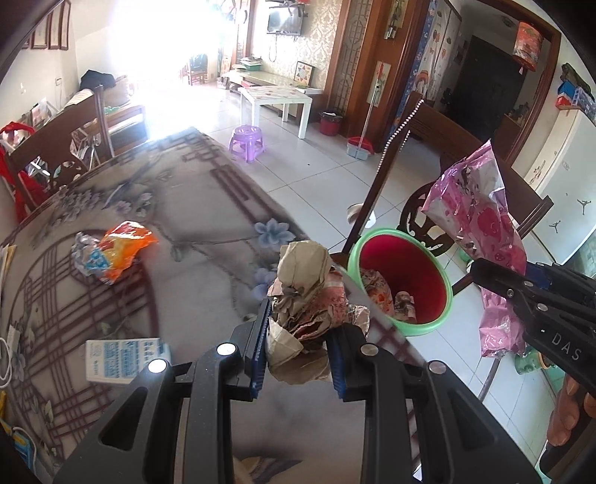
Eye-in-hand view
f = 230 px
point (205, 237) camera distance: 320 mm
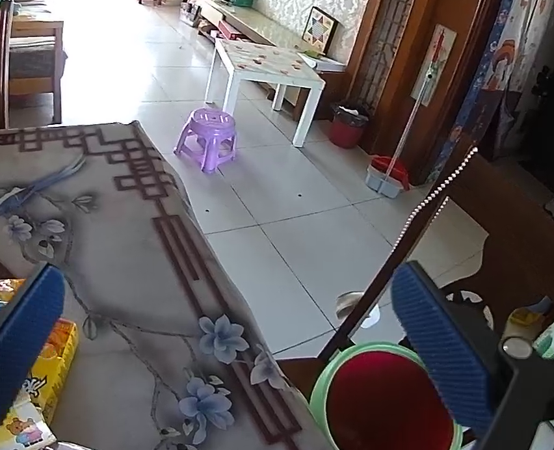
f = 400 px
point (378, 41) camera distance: 2290 mm
